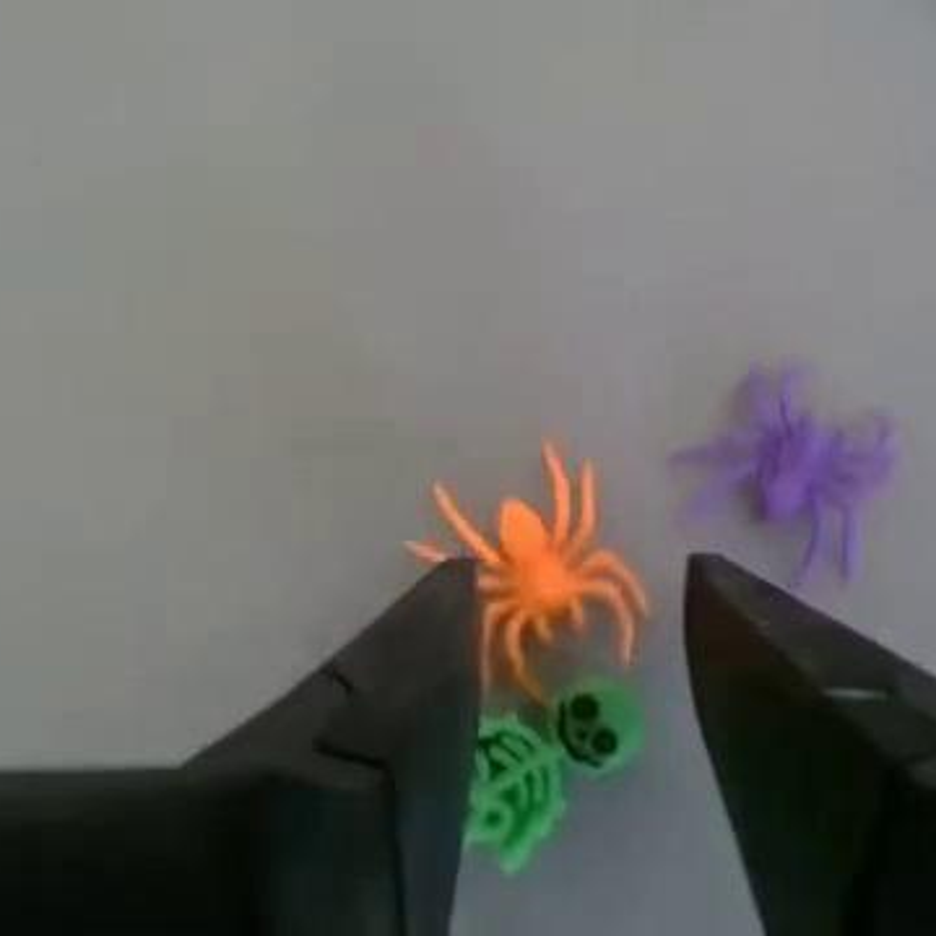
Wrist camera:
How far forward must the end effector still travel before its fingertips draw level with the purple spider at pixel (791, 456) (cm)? ~2.5 cm
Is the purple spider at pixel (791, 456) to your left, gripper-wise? No
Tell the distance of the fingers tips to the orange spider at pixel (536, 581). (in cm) ~1.3 cm
